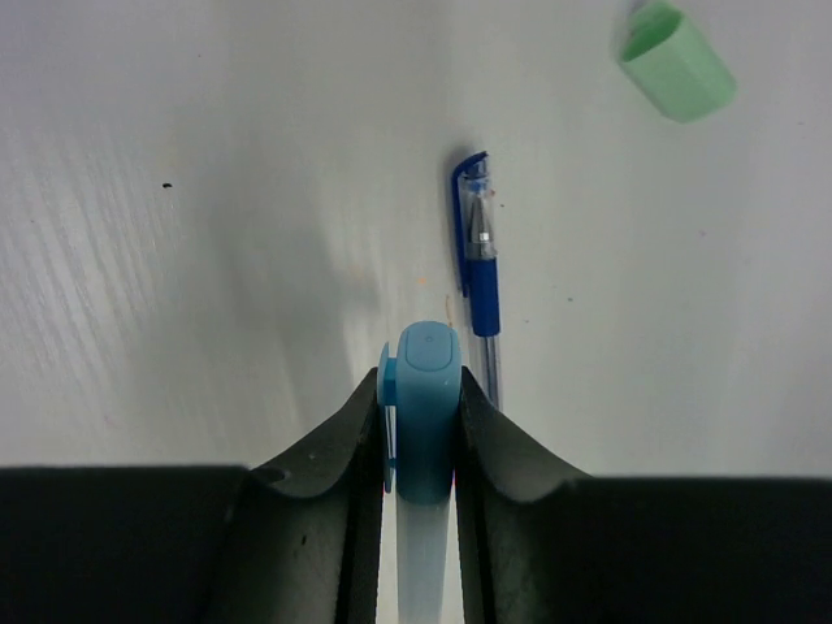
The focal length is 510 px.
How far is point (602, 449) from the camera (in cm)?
24.7
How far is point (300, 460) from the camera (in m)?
0.082
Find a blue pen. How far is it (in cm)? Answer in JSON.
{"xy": [469, 178], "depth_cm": 16.9}
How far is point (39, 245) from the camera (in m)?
0.133
